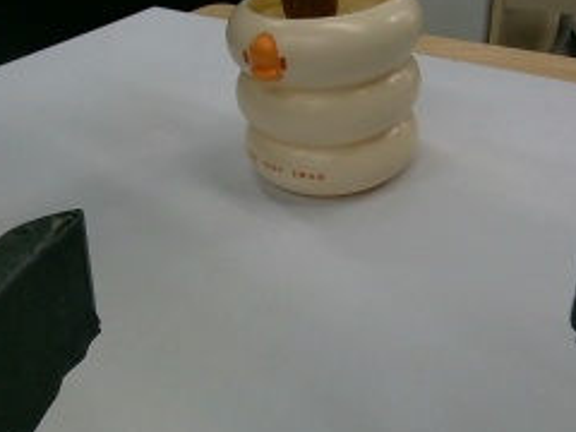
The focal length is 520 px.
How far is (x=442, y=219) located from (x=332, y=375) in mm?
109

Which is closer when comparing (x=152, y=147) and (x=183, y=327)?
(x=183, y=327)

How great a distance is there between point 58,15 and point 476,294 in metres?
1.036

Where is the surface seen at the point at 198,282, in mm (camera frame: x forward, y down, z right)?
(252, 32, -43)

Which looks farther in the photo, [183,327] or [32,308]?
[183,327]

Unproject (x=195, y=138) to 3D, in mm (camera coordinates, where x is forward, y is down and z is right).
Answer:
(366, -55, -65)

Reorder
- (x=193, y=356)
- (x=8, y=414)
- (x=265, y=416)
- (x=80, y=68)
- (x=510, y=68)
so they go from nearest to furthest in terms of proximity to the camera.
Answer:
1. (x=8, y=414)
2. (x=265, y=416)
3. (x=193, y=356)
4. (x=510, y=68)
5. (x=80, y=68)

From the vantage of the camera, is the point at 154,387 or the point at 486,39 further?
the point at 486,39

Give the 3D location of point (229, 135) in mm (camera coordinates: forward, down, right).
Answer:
(365, -57, -41)

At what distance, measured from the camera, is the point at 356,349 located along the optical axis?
21.3 cm

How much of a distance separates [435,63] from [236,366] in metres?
0.319

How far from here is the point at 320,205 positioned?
0.951ft

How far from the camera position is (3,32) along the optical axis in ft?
3.081

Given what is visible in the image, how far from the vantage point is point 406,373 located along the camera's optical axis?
201 mm

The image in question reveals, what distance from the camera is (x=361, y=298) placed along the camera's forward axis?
9.19 inches

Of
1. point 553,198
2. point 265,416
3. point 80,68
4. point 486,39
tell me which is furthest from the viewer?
point 486,39

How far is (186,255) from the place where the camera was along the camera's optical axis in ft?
0.880

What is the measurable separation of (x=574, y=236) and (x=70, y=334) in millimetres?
241

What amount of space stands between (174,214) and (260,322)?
98mm

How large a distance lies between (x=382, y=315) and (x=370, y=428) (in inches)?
2.04

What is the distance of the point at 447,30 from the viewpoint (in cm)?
148.9

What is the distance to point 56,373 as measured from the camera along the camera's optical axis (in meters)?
0.077

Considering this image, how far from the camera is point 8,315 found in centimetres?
6.5
